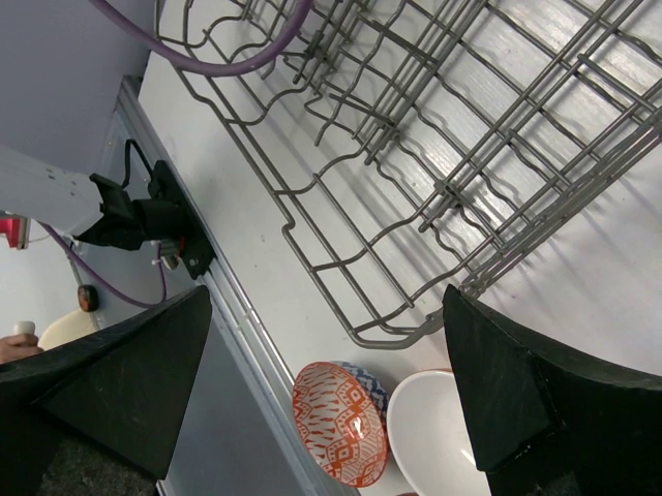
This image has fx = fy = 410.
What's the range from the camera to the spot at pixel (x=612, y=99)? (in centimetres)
Somewhere near 25.0cm.
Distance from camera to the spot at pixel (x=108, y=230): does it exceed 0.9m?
No.
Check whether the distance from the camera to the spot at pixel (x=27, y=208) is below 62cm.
Yes.
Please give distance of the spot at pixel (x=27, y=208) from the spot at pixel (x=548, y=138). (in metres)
Roughly 0.513m in a straight line.
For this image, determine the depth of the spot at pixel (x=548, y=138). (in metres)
It's about 0.278m away.
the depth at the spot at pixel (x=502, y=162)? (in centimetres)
About 30.0cm.
